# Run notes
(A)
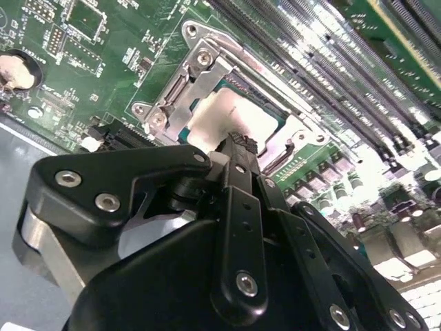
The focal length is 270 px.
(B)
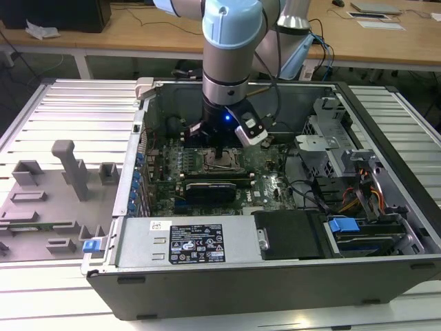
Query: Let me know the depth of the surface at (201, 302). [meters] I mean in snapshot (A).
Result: 0.061
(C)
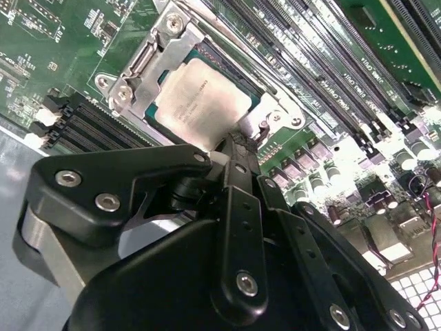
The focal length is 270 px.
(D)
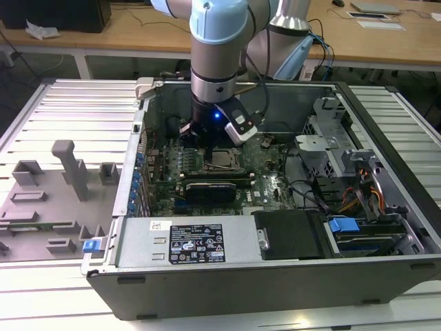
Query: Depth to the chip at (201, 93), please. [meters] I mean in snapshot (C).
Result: 0.141
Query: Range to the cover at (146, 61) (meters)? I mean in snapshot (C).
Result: 0.136
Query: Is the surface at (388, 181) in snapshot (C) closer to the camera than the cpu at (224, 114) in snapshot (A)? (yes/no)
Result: no
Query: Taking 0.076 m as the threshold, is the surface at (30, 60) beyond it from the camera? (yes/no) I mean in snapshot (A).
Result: yes
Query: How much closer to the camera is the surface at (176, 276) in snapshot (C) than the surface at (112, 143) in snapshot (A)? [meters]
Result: 0.110
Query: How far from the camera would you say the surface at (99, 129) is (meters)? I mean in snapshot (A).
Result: 0.156
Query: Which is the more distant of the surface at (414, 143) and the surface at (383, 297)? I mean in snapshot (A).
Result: surface at (414, 143)
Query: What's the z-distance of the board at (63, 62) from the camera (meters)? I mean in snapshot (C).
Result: 0.144
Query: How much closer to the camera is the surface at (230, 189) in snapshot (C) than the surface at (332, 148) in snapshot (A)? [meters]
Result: 0.071
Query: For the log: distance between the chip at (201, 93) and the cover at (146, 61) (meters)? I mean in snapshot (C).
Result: 0.031
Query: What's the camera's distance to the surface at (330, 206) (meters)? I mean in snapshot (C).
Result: 0.191
